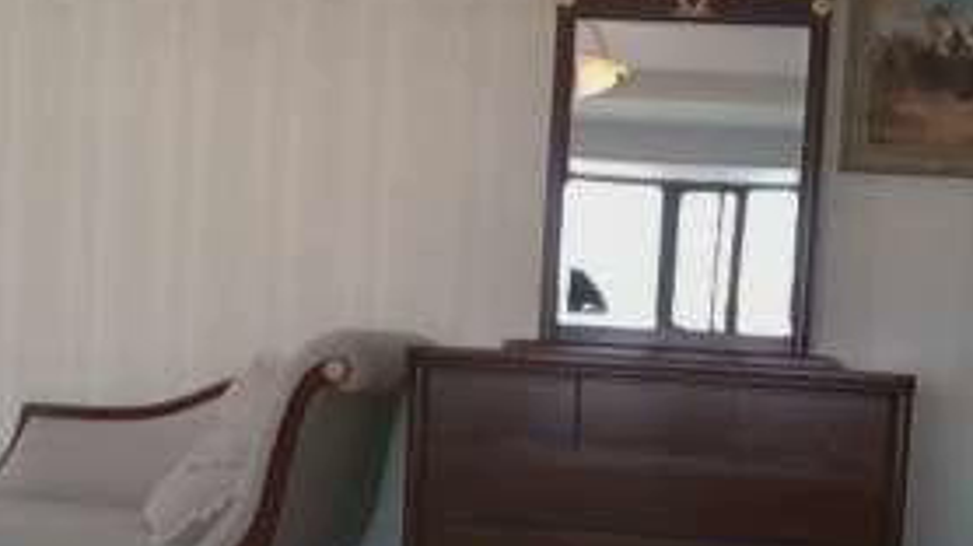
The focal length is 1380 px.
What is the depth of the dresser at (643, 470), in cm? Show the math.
Physical size ≈ 113.3 cm
Endpoints: (408, 467), (905, 475)
Size in the image = sqrt((905 - 408)^2 + (475 - 467)^2) = 497 px
Depth = focal length * physical size / size in the image = 1380 * 113.3 / 497 = 314.6 cm
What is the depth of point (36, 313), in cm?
374.7
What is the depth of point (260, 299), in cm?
368.9
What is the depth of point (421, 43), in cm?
360.6
